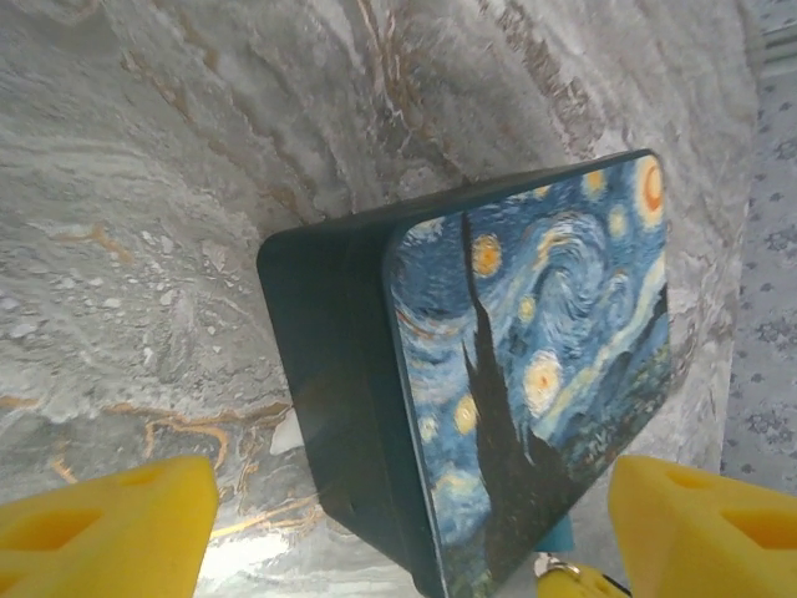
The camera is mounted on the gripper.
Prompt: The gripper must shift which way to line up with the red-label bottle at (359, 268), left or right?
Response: No red-label bottle in view, so I can't say.

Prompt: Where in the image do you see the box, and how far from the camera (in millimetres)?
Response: (523, 349), 161 millimetres

